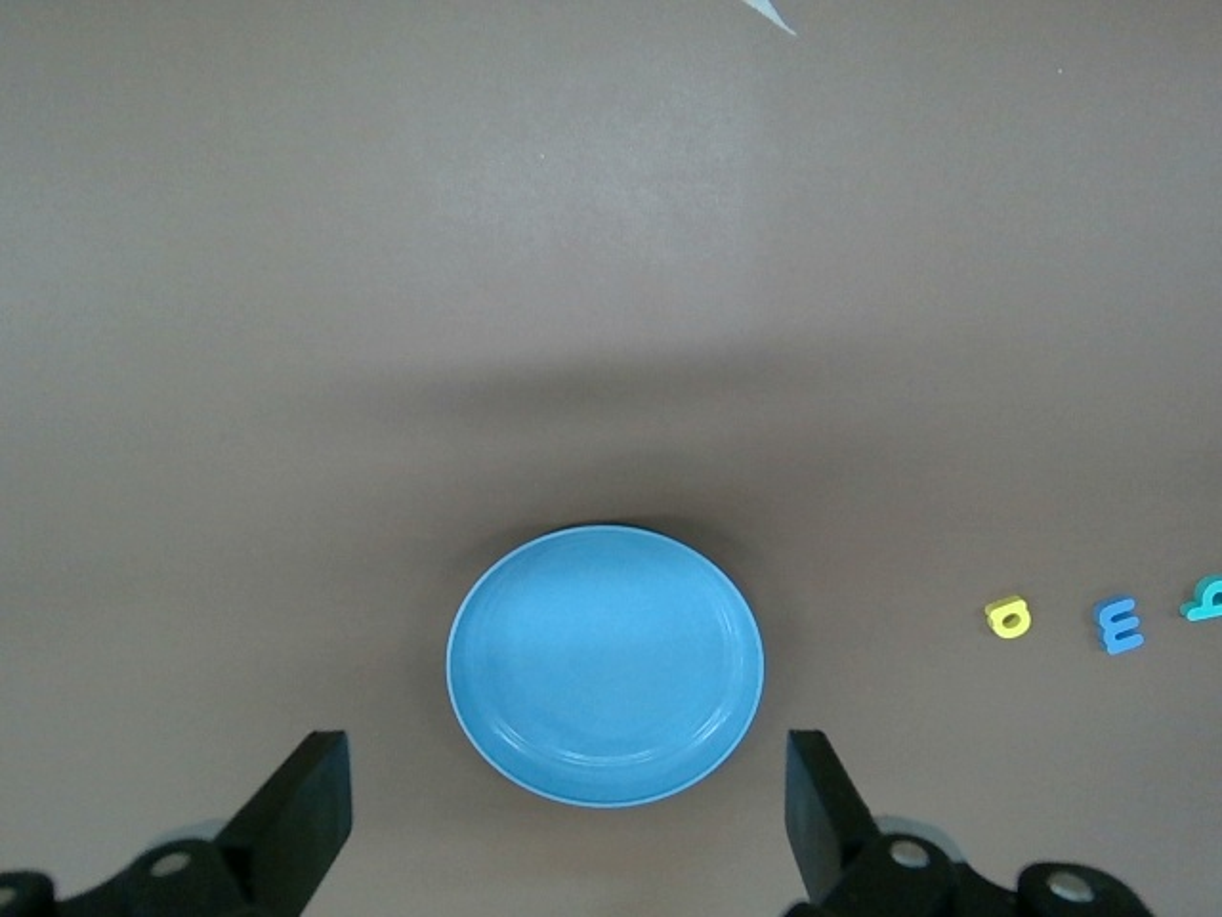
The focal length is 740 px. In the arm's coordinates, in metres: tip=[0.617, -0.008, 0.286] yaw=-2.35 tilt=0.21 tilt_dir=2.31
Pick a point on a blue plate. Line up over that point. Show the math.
Blue plate: pixel (604, 658)
Going straight down, the gripper lands at: (603, 428)
Error right in the picture ~ -0.003 m
Error up in the picture ~ -0.151 m
Picture right, in the arm's axes = (cos(yaw), sin(yaw)) = (cos(-2.35), sin(-2.35)) = (-0.703, -0.711)
Picture up, in the arm's axes = (-sin(yaw), cos(yaw)) = (0.711, -0.703)
Move = error right * picture right + error up * picture up = -0.003 * (-0.703, -0.711) + (-0.151) * (0.711, -0.703) = (-0.105, 0.108) m
New position = tip + move = (0.617, -0.008) + (-0.105, 0.108) = (0.512, 0.100) m
Length of the move = sqrt((-0.105)**2 + 0.108**2) = 0.151 m
Lined up to begin with (within 0.02 m)? 0.151 >= 0.02, so no
